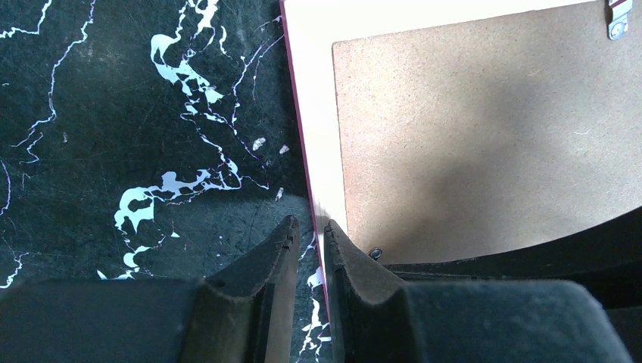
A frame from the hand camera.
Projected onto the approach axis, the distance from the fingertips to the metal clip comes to 5.8 cm.
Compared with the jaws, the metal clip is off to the right.
